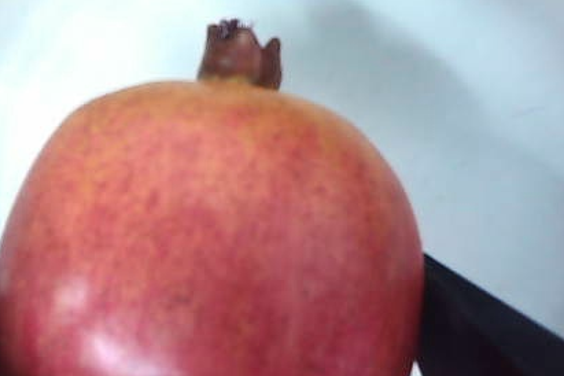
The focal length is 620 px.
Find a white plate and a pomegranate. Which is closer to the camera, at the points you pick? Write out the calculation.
White plate: at (448, 3), depth ~ 16.1 cm
Pomegranate: at (207, 280), depth ~ 8.2 cm
Comparison: 8.2 < 16.1
Closer: pomegranate
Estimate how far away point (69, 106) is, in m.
0.182
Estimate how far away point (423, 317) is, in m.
0.111
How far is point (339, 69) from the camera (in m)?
0.167
